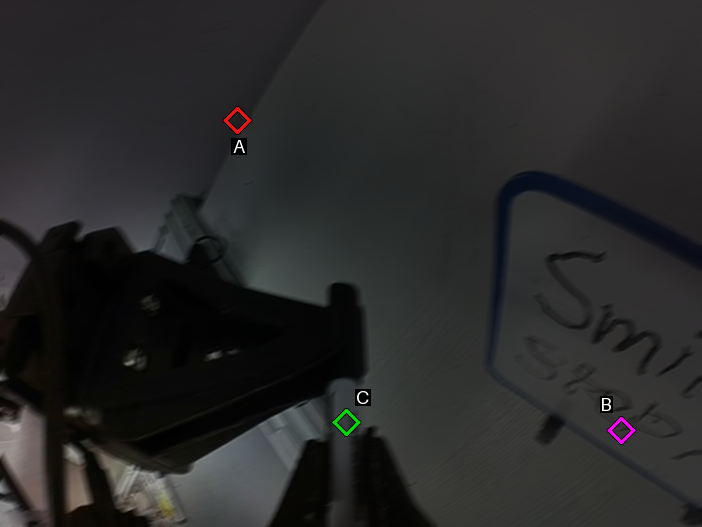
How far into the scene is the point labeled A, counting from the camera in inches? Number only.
20.8
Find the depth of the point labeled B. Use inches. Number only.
7.0
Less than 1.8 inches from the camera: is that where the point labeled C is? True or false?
false
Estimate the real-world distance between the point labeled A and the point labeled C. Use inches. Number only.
20.9
